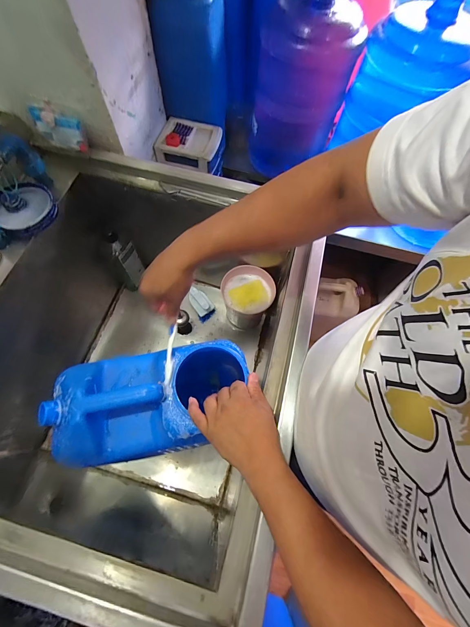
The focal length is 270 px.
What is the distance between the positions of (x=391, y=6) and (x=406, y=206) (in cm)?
96.3

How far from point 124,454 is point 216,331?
1.559ft

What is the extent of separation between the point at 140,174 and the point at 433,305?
60.2 cm

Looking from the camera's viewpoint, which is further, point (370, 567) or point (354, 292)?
point (354, 292)

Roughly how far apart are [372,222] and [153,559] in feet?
1.709

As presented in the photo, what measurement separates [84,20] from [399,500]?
779 millimetres

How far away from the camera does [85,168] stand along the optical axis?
0.589 metres

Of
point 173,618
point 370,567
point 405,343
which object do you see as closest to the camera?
point 405,343

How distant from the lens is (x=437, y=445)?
0.661 ft

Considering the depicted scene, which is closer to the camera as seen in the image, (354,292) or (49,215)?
(49,215)

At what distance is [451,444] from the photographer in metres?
0.191

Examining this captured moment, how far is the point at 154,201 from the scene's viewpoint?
61.0 cm

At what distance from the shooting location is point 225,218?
0.331 meters

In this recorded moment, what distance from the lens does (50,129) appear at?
545 mm

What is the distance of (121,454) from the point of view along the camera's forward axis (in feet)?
1.409

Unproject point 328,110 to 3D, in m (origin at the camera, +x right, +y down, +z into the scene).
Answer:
(0.264, -0.571, 0.752)

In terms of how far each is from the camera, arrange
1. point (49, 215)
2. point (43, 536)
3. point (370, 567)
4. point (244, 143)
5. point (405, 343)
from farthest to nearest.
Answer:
point (244, 143) > point (49, 215) > point (43, 536) > point (370, 567) > point (405, 343)

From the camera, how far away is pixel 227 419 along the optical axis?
0.355m

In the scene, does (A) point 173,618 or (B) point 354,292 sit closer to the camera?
(A) point 173,618

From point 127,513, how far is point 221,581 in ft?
1.491

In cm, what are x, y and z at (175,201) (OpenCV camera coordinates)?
(-13.3, -25.0, 59.5)

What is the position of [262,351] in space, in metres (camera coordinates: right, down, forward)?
(0.087, 0.118, 0.833)

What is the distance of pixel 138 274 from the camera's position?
2.892 feet
